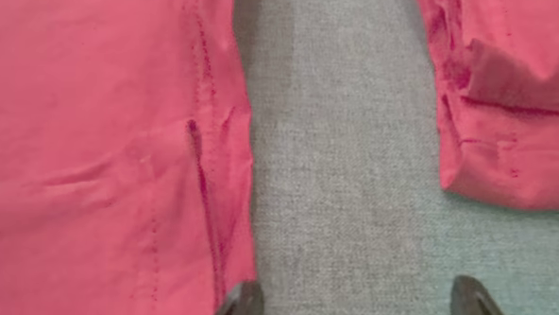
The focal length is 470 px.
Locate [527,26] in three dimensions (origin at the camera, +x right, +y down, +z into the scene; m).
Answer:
(0.072, -0.039, 0.137)

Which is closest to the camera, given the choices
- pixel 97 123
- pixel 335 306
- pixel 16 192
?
pixel 335 306

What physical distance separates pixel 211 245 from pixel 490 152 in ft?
0.254

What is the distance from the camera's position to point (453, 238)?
11.4cm

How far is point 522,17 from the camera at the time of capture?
0.140 meters

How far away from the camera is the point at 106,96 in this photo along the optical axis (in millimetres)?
155

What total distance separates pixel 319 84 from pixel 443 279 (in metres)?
0.079

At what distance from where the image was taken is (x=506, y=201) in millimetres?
118

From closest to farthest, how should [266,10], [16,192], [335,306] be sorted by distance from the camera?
[335,306], [16,192], [266,10]

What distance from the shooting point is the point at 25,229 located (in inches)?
4.68

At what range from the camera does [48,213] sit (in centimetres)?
12.2

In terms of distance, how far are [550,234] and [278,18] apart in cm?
12.5

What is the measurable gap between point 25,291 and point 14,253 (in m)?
0.011

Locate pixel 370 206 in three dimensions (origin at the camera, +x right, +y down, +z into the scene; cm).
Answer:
(2.4, 1.3, 12.2)

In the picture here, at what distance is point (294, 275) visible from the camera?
0.108 meters

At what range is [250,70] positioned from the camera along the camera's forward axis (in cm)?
16.4

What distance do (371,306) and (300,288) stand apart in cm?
1.7

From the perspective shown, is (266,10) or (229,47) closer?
(229,47)

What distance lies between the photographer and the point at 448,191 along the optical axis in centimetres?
12.5

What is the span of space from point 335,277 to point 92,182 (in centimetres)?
6.8

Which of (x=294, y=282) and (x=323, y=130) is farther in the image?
(x=323, y=130)

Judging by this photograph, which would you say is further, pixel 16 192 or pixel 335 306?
pixel 16 192

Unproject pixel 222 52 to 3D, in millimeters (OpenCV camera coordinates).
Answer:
(-17, -32, 160)
